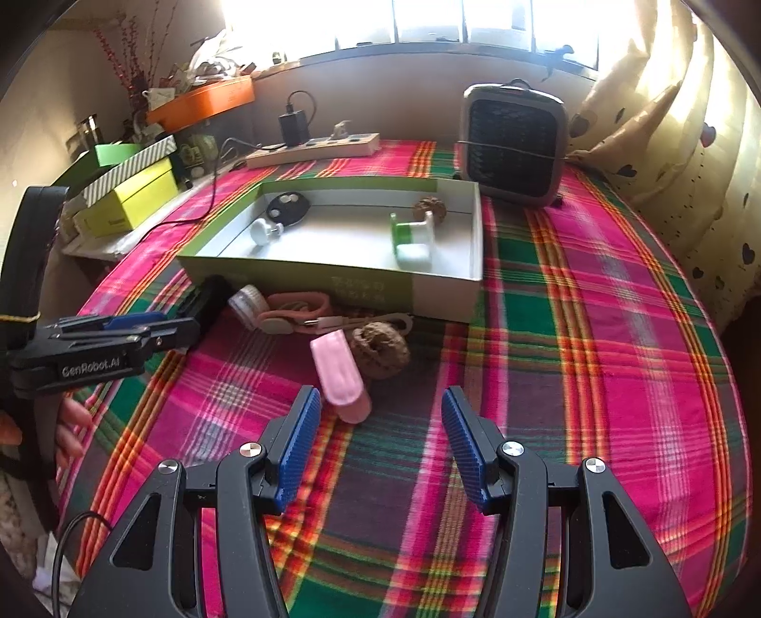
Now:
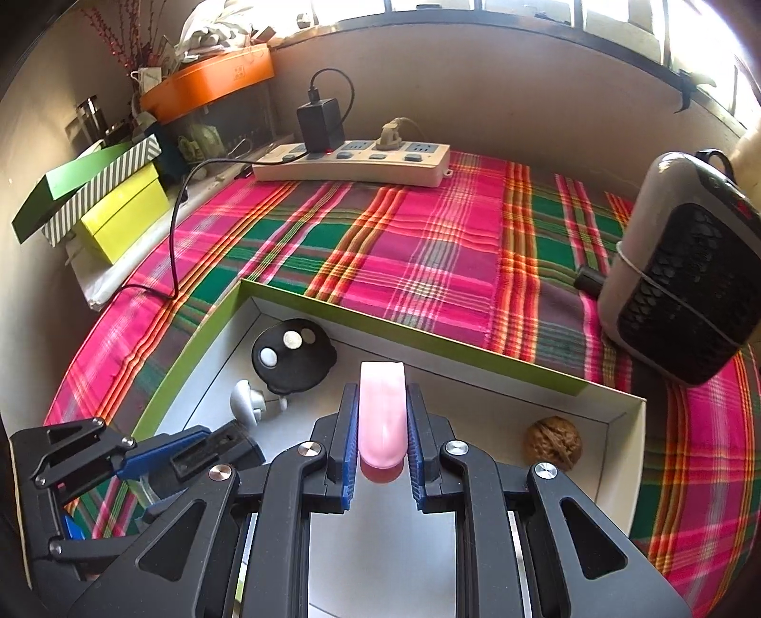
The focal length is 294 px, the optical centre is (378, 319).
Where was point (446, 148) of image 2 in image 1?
[376, 134]
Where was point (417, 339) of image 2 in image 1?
[353, 182]
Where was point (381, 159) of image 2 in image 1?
[334, 143]
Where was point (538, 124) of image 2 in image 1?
[442, 114]
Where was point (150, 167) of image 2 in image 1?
[166, 160]
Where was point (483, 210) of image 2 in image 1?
[398, 161]
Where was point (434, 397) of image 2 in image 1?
[367, 211]
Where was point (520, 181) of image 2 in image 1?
[426, 148]
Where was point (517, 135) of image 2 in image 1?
[428, 125]
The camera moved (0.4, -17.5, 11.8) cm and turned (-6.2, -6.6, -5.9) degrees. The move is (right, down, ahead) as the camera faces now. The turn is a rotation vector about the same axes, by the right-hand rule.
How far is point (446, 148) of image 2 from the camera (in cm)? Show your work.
Match in image 1: (376, 134)
Lens distortion: too large to triangulate
Depth by eye ~ 28.5 cm
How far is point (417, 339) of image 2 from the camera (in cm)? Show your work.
Match in image 1: (353, 182)
Lens distortion: too large to triangulate
Depth by eye ~ 13.4 cm
